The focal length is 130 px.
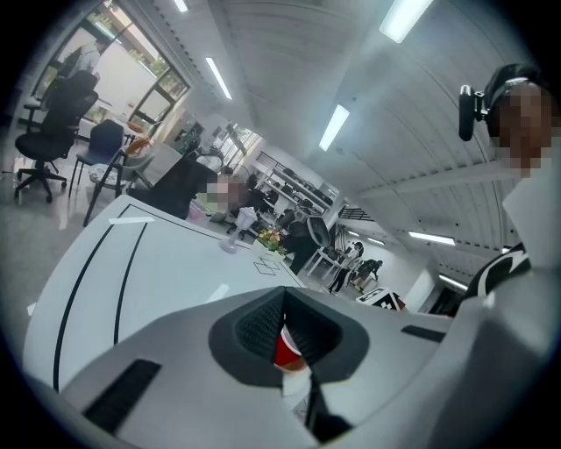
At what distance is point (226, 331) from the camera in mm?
48

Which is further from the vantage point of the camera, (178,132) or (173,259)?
(178,132)

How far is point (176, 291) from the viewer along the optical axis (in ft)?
0.67

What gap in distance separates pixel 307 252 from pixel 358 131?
213.9cm

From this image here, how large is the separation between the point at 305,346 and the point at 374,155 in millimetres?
2847

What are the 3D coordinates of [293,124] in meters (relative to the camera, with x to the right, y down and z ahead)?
(0.250, -2.261, 2.587)

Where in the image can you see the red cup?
(287, 348)

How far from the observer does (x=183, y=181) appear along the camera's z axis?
0.83 m

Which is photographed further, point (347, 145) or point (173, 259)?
point (347, 145)

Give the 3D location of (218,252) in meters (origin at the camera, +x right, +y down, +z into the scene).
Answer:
(-0.224, 0.100, 0.437)

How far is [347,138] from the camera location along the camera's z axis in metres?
2.05

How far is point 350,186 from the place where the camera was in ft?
11.25

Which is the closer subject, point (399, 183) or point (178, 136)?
point (399, 183)

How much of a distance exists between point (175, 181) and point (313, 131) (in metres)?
2.74

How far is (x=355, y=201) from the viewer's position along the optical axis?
3612mm

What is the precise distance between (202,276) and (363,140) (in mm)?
2725

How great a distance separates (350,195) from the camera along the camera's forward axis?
362.9 centimetres

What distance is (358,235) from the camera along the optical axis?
15.892 ft
